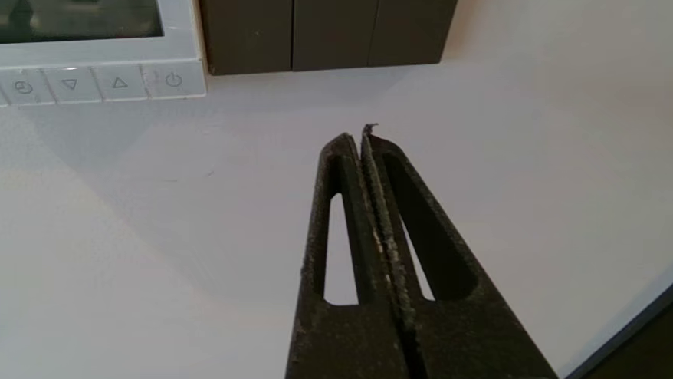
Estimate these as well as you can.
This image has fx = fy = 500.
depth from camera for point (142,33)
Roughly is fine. ~15 cm
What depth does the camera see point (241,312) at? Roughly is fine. ~35 cm
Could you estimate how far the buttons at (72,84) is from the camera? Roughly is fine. ~17 cm
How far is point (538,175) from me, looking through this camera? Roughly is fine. ~28 cm
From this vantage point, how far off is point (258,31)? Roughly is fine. ~17 cm
